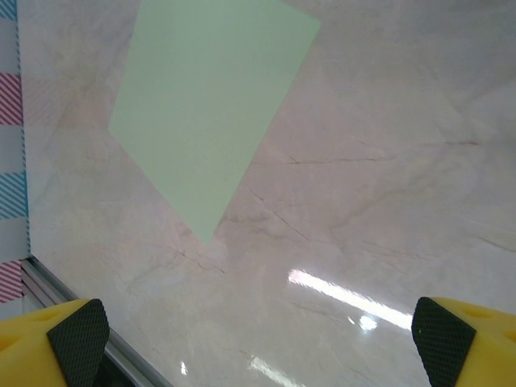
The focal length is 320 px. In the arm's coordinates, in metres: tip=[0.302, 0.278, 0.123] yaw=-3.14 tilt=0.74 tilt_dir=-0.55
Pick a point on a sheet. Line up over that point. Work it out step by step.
Sheet: at (205, 106)
Spot straight below the gripper: (379, 240)
Gap right in the picture ≈ -0.138 m
Gap up in the picture ≈ 0.091 m
Picture right, in the arm's axes = (cos(yaw), sin(yaw)) = (cos(-3.14), sin(-3.14)) = (-1.000, -0.002)
Picture up, in the arm's axes = (-sin(yaw), cos(yaw)) = (0.002, -1.000)
Move = gap right × picture right + gap up × picture up = -0.138 × (-1.000, -0.002) + 0.091 × (0.002, -1.000) = (0.138, -0.091) m
Goal = tip + move = (0.302, 0.278) + (0.138, -0.091) = (0.440, 0.187) m
Distance to move = √(0.138² + (-0.091)²) = 0.165 m
Already lined up (within 0.02 m)? 0.165 ≥ 0.02, so no
